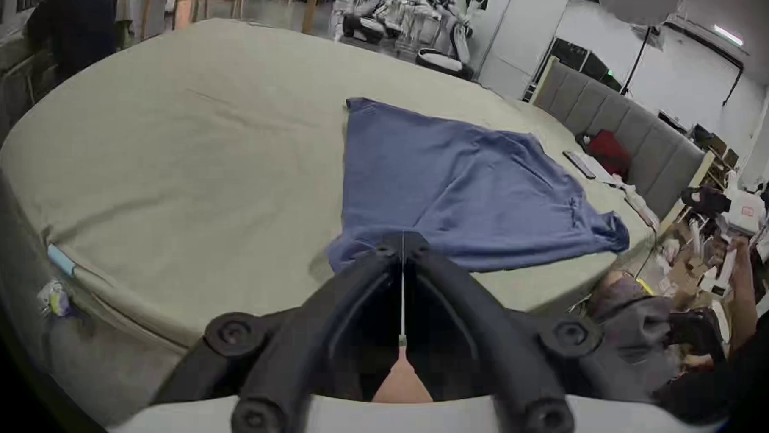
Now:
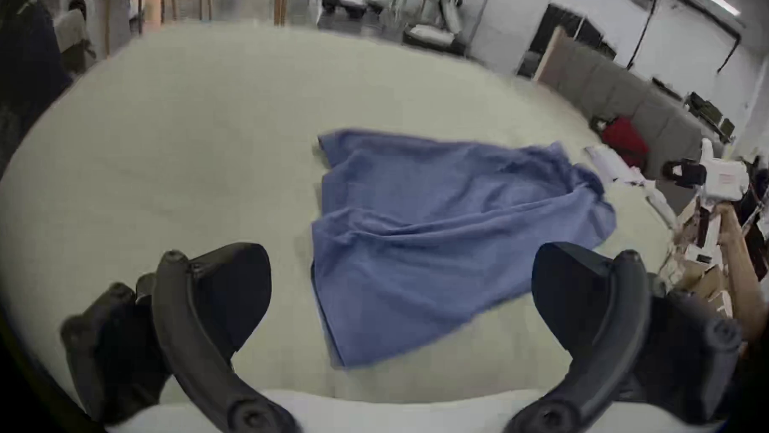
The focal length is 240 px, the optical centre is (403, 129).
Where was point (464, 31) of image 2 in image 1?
[473, 61]
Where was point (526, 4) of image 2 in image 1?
[532, 38]
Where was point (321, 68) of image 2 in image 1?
[346, 67]
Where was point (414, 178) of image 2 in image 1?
[409, 131]
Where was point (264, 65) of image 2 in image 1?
[303, 58]
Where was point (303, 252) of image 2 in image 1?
[331, 150]
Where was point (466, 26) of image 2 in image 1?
[475, 56]
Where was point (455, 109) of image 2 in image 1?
[448, 106]
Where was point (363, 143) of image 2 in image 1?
[376, 107]
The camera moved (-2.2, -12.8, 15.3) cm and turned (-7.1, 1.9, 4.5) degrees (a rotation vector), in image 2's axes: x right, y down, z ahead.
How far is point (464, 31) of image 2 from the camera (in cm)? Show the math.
In image 1: (473, 61)
Lens distortion: small
Corrected for the turn = (473, 61) rotated by (7.1, -1.9, -4.5) degrees = (461, 23)
Shift in y = 23 − 31 = -8 px, too small to triangulate
Estimated depth ≈ 352.4 cm
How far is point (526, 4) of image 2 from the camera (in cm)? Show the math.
In image 1: (532, 38)
Lens distortion: too large to triangulate
Estimated depth ≈ 253.9 cm
